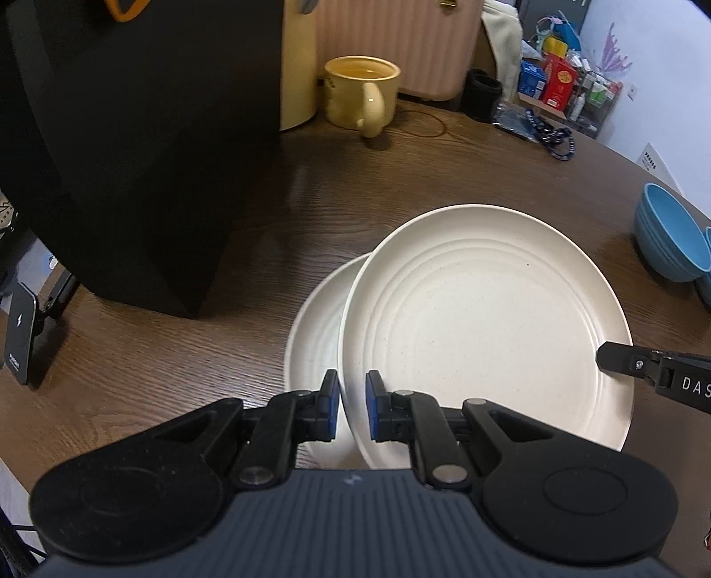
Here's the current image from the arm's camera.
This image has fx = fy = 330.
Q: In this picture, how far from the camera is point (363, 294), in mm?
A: 181 millimetres
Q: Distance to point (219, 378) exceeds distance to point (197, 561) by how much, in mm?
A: 201 millimetres
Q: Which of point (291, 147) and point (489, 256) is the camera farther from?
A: Point (291, 147)
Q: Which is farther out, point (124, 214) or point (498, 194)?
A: Point (498, 194)
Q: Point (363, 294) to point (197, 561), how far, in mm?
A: 155 millimetres
